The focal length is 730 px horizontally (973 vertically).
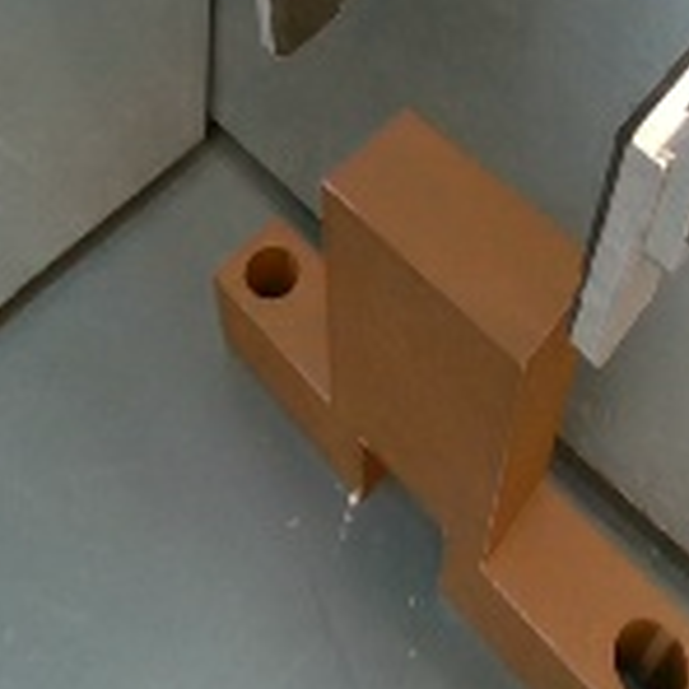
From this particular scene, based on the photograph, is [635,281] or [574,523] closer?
[635,281]

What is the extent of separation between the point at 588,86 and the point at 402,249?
11.5 centimetres

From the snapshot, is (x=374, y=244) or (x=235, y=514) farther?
(x=235, y=514)

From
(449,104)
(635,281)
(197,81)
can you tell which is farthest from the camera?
(197,81)

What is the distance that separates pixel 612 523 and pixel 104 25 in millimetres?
243

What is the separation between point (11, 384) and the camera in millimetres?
273

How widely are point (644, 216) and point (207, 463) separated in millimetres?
180

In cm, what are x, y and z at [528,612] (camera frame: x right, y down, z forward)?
(4.9, 5.4, 19.5)

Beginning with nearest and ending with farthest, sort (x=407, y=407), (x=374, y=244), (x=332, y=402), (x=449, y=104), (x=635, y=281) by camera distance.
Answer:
(x=635, y=281)
(x=374, y=244)
(x=407, y=407)
(x=332, y=402)
(x=449, y=104)

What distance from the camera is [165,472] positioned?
0.834 ft

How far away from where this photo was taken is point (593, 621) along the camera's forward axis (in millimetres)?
193

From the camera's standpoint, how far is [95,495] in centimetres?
25.1

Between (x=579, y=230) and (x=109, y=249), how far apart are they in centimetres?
18.6

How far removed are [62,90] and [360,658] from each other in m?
0.199

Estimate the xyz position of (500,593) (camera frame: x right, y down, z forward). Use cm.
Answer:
(4.3, 5.1, 19.9)

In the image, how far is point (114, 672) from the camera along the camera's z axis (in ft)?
0.732

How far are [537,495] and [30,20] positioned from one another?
0.230m

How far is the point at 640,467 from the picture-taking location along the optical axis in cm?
23.1

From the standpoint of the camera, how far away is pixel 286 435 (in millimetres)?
260

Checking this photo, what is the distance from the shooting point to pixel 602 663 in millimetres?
188

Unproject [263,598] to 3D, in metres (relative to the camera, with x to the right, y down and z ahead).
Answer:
(-0.025, 0.059, 0.232)

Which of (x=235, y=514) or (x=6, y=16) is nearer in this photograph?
(x=235, y=514)

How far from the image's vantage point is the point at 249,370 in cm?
27.3
